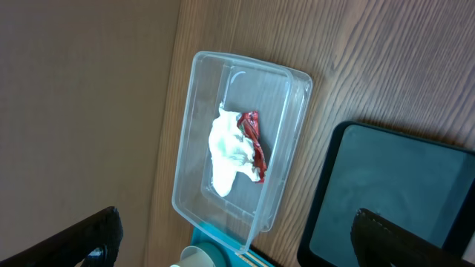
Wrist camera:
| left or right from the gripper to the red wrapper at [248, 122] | right |
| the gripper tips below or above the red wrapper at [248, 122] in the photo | below |
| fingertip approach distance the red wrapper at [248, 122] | 0.361 meters |
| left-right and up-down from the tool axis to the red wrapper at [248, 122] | right: 0.022 meters, down: 0.105 meters |
